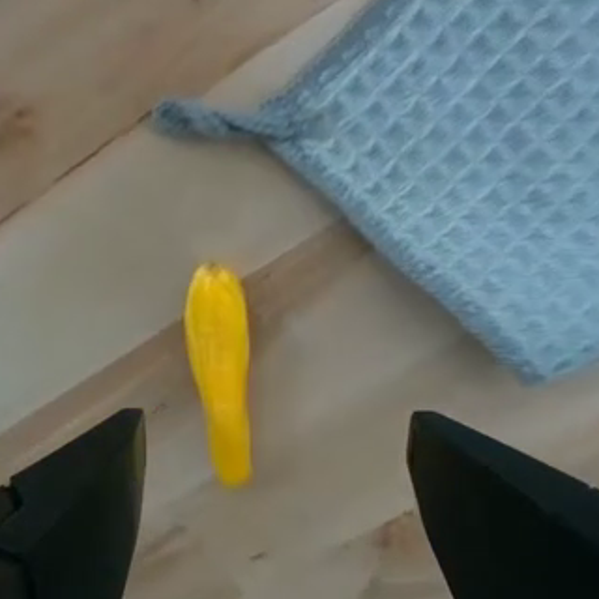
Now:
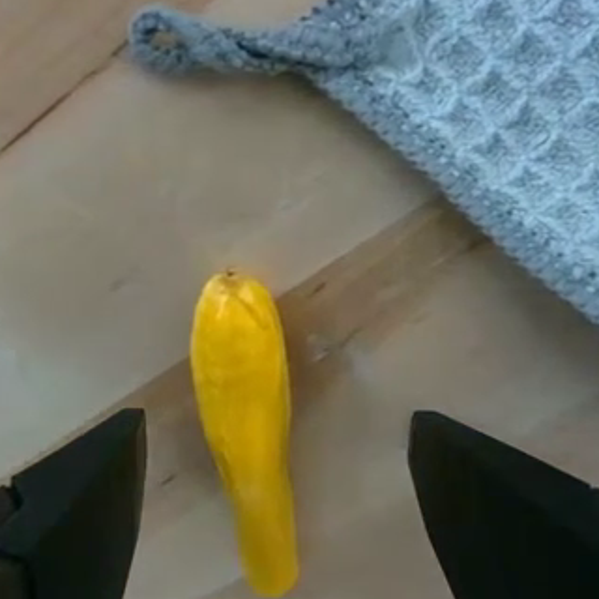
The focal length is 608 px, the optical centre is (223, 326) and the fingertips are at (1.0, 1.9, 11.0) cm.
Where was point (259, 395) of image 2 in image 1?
[231, 344]
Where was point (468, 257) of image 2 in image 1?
[360, 256]
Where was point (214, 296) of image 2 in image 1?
[202, 278]
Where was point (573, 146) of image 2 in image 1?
[423, 190]
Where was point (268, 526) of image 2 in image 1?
[233, 432]
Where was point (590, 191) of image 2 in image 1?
[432, 217]
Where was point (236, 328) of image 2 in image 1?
[218, 299]
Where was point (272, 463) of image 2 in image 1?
[239, 389]
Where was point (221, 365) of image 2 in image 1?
[206, 324]
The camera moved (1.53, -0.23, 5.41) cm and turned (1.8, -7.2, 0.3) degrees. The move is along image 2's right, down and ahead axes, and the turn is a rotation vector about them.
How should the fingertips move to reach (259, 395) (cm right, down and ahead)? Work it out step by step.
Match in image 1: (231, 344)
Lens distortion: small
Corrected for the turn = (231, 344) rotated by (-1.8, 7.2, -0.3) degrees = (308, 363)
Parallax in x = 308 - 259 = 49 px
Pixels from centre = 308 - 223 = 85 px
Depth = (focal length * move right - pixels from centre * move ahead) / parallax = (608 * 1.53 - 85 * 5.41) / 49 = (930.24 - 459.85) / 49 = 470.39 / 49 = 9.6 cm
Right of the camera = (x - centre x) * depth / focal length = (259 - 223) * 9.6 / 608 = 0.6 cm
Down from the camera = (y - centre y) * depth / focal length = (395 - 326) * 9.6 / 608 = 1.1 cm
From the fingertips = (right, down, depth) - fingertips = (0.6, 1.1, 9.6) - (1.0, 1.9, 11.0) = (-0.4, -0.8, -1.4) cm
Between the fingers? maybe
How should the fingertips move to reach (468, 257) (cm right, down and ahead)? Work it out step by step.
Match in image 1: (360, 256)
Lens distortion: small
Corrected for the turn = (360, 256) rotated by (-1.8, 7.2, -0.3) degrees = (442, 272)
Parallax in x = 442 - 468 = -26 px
Pixels from centre = 442 - 223 = 219 px
Depth = (focal length * move right - pixels from centre * move ahead) / parallax = (608 * 1.53 - 219 * 5.41) / (-26) = (930.24 - 1184.79) / (-26) = -254.55 / (-26) = 9.8 cm
Right of the camera = (x - centre x) * depth / focal length = (468 - 223) * 9.8 / 608 = 3.9 cm
Down from the camera = (y - centre y) * depth / focal length = (257 - 326) * 9.8 / 608 = -1.1 cm
From the fingertips = (right, down, depth) - fingertips = (3.9, -1.1, 9.8) - (1.0, 1.9, 11.0) = (2.9, -3.0, -1.2) cm
Between the fingers? no
